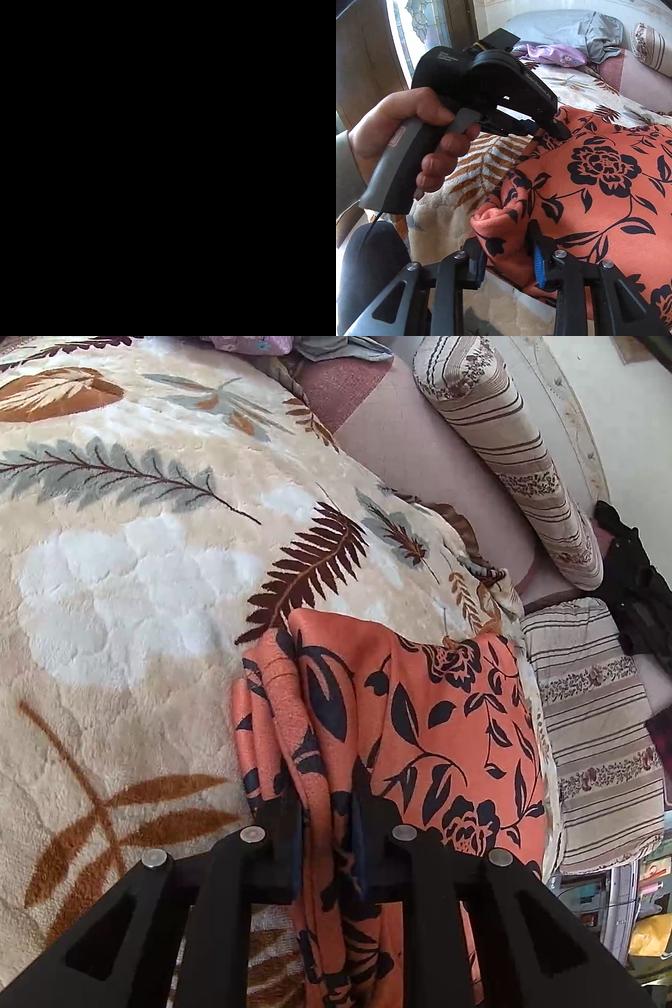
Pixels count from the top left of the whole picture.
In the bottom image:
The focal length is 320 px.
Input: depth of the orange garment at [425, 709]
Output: 157 mm
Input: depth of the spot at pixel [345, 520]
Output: 276 mm
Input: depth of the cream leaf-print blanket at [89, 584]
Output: 98 mm
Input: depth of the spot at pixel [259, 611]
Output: 165 mm
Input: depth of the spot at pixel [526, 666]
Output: 668 mm
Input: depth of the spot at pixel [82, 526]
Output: 101 mm
